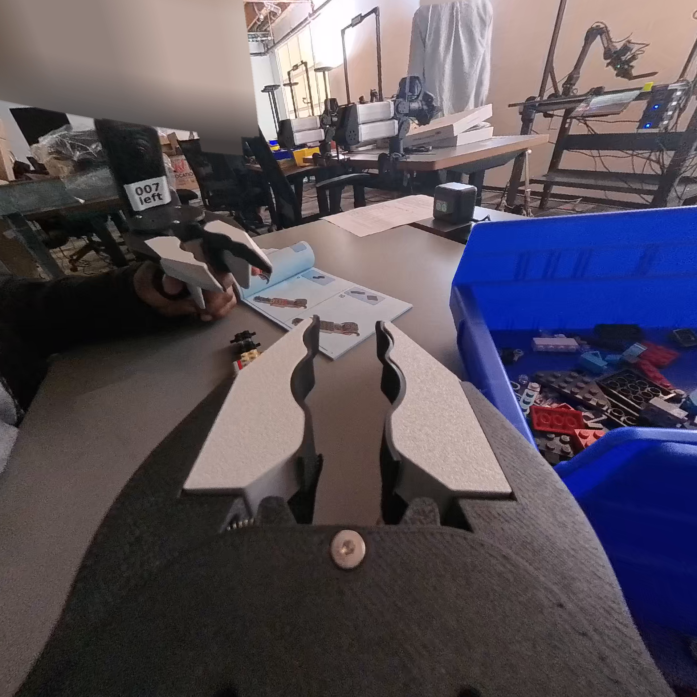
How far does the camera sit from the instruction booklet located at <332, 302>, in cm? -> Approximately 37.4 cm
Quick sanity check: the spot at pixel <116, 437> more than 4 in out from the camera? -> Yes
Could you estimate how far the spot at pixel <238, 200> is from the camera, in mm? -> Approximately 3152 mm
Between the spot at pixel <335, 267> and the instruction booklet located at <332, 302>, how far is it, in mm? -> Approximately 114 mm
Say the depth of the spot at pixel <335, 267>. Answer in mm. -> Approximately 464 mm
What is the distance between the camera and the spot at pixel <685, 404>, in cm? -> Approximately 19.5 cm
